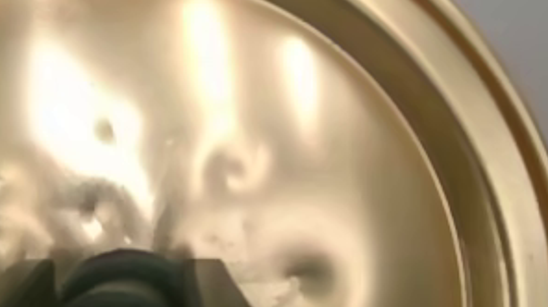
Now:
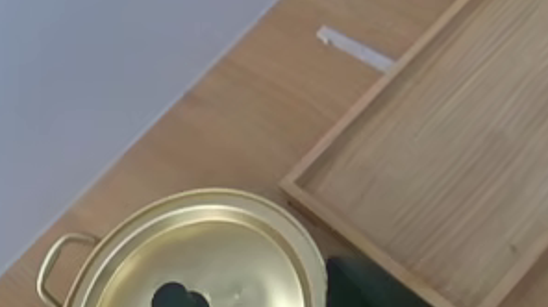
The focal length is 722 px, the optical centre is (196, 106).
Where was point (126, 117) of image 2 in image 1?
hidden
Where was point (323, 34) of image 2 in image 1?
out of view
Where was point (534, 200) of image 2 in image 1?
out of view
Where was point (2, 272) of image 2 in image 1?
out of view
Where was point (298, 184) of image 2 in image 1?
out of view
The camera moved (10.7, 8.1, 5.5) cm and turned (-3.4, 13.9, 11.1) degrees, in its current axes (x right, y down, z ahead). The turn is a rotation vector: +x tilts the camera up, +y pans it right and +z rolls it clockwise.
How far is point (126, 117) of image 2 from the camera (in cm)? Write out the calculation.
Match in image 1: hidden, so can't triangulate
Estimated depth: about 59.0 cm
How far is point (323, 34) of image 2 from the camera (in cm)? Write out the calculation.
Match in image 1: out of view, so can't triangulate
Estimated depth: about 58.9 cm
